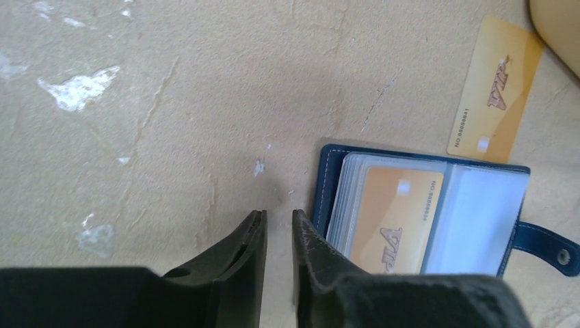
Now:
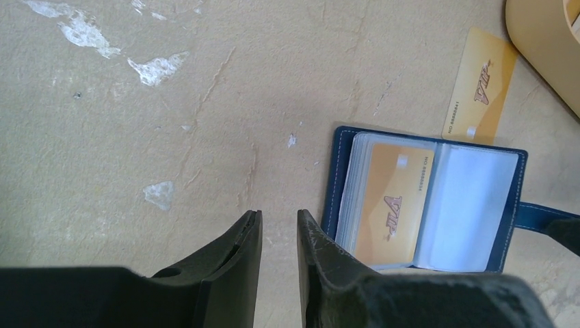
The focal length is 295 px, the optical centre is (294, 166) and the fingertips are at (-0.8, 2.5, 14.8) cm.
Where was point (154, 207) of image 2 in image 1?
[92, 255]
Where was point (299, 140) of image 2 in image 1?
[268, 166]
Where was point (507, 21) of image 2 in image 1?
[532, 6]
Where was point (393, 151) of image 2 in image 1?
[393, 175]
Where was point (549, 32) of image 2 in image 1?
out of view
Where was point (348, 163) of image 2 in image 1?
[336, 190]
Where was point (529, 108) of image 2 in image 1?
[556, 112]
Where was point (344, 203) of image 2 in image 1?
[330, 237]
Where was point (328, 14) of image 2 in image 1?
[299, 7]
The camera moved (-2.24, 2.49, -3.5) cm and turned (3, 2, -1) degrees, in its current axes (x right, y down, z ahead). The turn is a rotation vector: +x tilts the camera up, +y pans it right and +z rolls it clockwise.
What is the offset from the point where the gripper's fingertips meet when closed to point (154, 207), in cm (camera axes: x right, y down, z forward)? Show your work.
Match in image 1: (92, 255)
Lens distortion: small
Corrected for the turn = (92, 255) rotated by (-3, -2, 1) degrees = (71, 271)
Parallax in x = 71 - 154 = -83 px
Pixels from centre = 71 - 294 = -223 px
Depth = (focal length * move right - pixels from centre * move ahead) / parallax = (295 * (-2.24) - (-223) * (-3.5)) / (-83) = (-660.8 - 780.5) / (-83) = -1441.3 / (-83) = 17.4 cm
Right of the camera = (x - centre x) * depth / focal length = (154 - 294) * 17.4 / 295 = -8.3 cm
Down from the camera = (y - centre y) * depth / focal length = (207 - 166) * 17.4 / 295 = 2.4 cm
From the fingertips = (right, down, depth) - fingertips = (-8.3, 2.4, 17.4) - (-0.8, 2.5, 14.8) = (-7.5, -0.1, 2.6) cm
Is that point where the fingertips would close? no
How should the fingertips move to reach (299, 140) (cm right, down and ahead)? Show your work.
Match in image 1: (268, 166)
Lens distortion: small
Corrected for the turn = (268, 166) rotated by (-3, -2, 1) degrees = (257, 181)
Parallax in x = 257 - 299 = -42 px
Pixels from centre = 257 - 294 = -37 px
Depth = (focal length * move right - pixels from centre * move ahead) / parallax = (295 * (-2.24) - (-37) * (-3.5)) / (-42) = (-660.8 - 129.5) / (-42) = -790.3 / (-42) = 18.8 cm
Right of the camera = (x - centre x) * depth / focal length = (299 - 294) * 18.8 / 295 = 0.3 cm
Down from the camera = (y - centre y) * depth / focal length = (140 - 166) * 18.8 / 295 = -1.7 cm
From the fingertips = (right, down, depth) - fingertips = (0.3, -1.7, 18.8) - (-0.8, 2.5, 14.8) = (1.1, -4.2, 4.0) cm
Is that point where the fingertips would close? no
